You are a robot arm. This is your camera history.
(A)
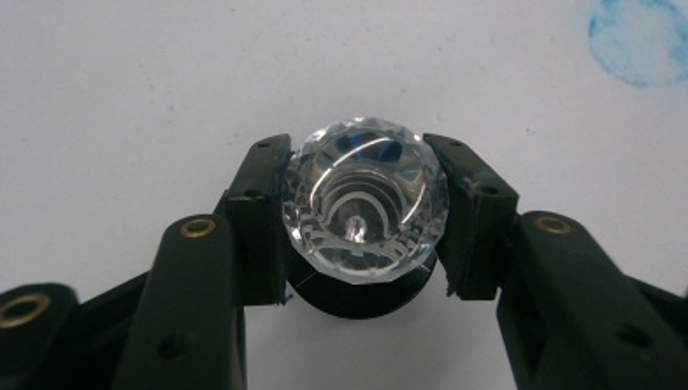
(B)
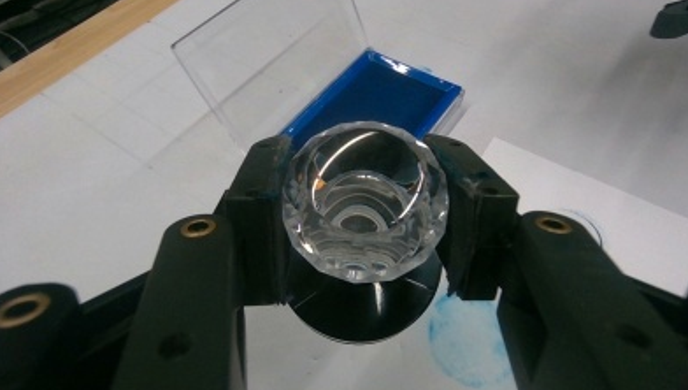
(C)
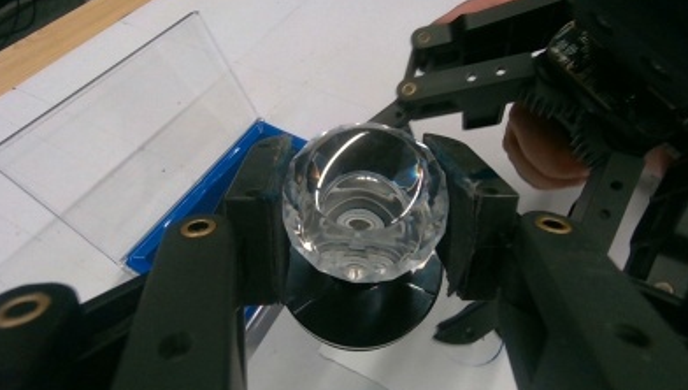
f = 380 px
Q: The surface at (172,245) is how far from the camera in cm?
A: Approx. 7 cm.
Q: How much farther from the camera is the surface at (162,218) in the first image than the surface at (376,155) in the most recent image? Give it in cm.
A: 6 cm.
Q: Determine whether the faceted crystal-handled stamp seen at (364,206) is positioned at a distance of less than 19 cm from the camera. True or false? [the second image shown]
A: True.
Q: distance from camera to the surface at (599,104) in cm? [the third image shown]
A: Approx. 13 cm.
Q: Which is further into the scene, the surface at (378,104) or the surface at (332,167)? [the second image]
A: The surface at (378,104).
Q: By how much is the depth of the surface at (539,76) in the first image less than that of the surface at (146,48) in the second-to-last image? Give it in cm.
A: 19 cm.
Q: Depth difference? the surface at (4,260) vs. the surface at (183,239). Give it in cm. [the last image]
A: Approx. 16 cm.
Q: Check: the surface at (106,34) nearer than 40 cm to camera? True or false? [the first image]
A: True.
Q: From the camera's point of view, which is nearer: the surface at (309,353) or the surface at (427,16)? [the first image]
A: The surface at (309,353).
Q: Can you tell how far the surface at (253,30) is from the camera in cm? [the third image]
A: Approx. 38 cm.
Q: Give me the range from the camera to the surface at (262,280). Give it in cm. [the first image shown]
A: Approx. 8 cm.
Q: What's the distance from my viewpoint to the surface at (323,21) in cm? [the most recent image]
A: Approx. 39 cm.
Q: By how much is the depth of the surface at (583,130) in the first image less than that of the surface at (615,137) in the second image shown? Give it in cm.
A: 11 cm.
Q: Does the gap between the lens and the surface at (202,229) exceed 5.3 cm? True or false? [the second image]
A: True.
